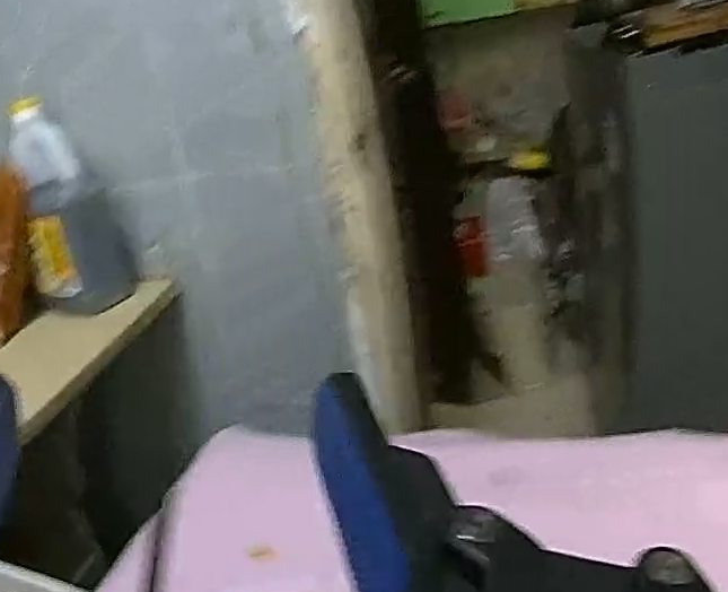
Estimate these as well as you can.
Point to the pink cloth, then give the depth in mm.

x=606, y=525, 354 mm

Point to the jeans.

The camera can't see the jeans from here.

